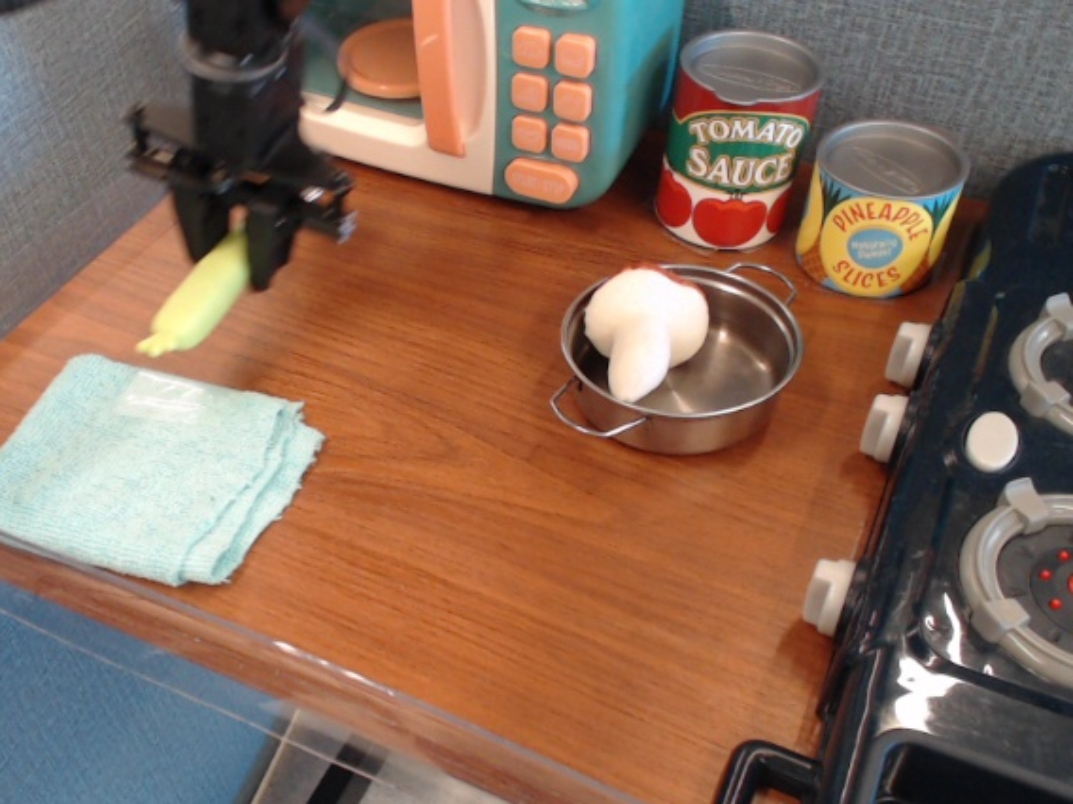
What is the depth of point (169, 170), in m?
0.488
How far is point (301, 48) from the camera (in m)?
0.465
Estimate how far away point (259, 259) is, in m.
0.496
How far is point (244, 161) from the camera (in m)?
0.462
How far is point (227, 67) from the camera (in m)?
0.428
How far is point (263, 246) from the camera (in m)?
0.488
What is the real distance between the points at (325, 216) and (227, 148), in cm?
4.7
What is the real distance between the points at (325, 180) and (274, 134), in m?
0.029
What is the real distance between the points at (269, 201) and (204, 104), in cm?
4.6
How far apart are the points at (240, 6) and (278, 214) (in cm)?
8.8
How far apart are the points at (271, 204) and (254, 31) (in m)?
0.076
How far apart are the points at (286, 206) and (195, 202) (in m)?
0.040
